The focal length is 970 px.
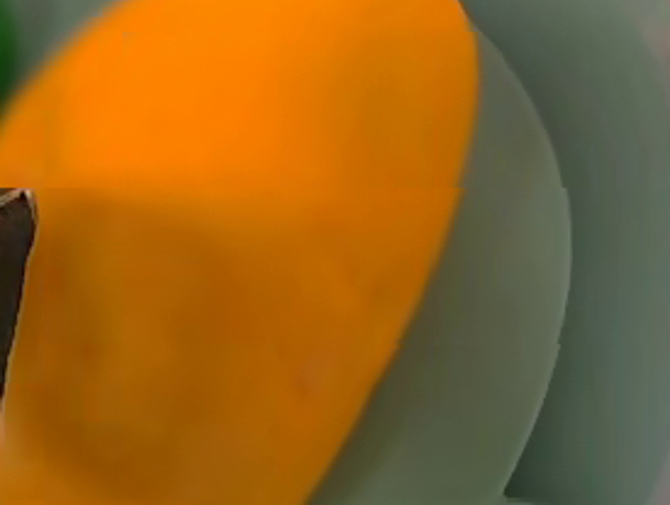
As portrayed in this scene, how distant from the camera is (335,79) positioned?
11.1 cm

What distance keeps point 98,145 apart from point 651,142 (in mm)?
80

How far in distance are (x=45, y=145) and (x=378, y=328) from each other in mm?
46

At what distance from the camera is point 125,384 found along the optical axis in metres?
0.101

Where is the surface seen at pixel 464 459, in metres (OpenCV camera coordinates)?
(0.017, 0.027, 0.134)

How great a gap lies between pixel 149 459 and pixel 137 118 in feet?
0.125

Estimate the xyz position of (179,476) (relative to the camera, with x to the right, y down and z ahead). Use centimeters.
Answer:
(-1.6, 2.3, 10.2)

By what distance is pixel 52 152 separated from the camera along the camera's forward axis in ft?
0.368

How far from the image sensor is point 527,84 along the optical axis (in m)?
0.148

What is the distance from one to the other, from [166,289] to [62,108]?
2.9cm

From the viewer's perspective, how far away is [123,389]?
0.333ft

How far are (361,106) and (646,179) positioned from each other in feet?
0.169

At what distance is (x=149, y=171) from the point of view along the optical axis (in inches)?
4.21

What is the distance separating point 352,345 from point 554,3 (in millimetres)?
73

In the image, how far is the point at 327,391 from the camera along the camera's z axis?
109 mm

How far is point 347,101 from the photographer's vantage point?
0.364 ft

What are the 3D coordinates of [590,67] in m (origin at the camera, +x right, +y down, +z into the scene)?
(0.039, -0.028, 0.148)

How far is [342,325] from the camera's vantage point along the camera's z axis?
109 millimetres
